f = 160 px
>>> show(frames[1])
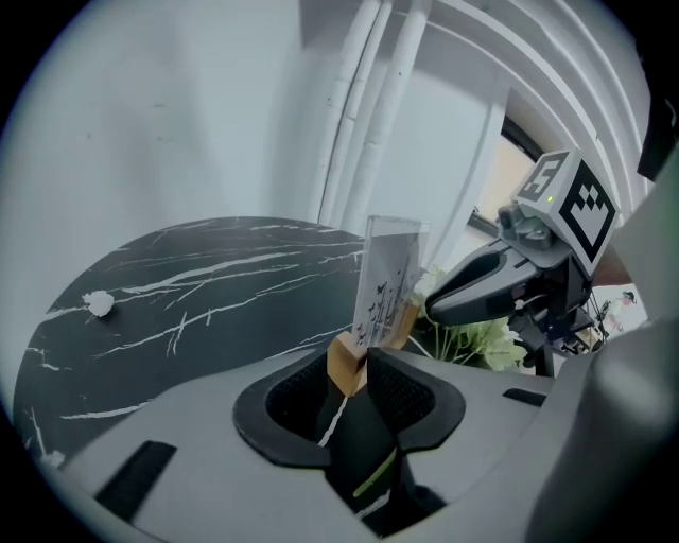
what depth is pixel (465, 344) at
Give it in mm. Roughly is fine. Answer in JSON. {"value_mm": 176}
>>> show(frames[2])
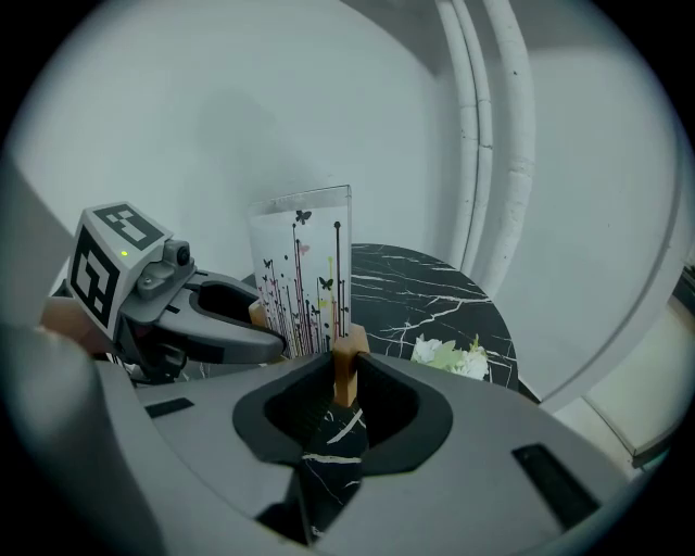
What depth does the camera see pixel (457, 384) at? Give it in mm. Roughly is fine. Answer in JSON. {"value_mm": 60}
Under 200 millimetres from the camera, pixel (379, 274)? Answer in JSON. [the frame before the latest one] {"value": true}
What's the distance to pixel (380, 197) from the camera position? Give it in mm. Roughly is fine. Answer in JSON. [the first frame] {"value_mm": 749}
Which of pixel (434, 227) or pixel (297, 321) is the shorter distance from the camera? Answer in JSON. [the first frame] {"value": "pixel (297, 321)"}
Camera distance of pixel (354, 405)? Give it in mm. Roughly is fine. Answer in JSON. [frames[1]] {"value_mm": 114}
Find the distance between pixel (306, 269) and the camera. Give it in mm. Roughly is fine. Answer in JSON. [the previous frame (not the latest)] {"value_mm": 264}
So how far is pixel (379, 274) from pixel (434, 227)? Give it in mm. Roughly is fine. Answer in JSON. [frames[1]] {"value_mm": 904}
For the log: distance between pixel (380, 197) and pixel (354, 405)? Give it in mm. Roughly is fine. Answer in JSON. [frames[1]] {"value_mm": 820}
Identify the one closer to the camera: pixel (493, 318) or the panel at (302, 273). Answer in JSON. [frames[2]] {"value": "panel at (302, 273)"}
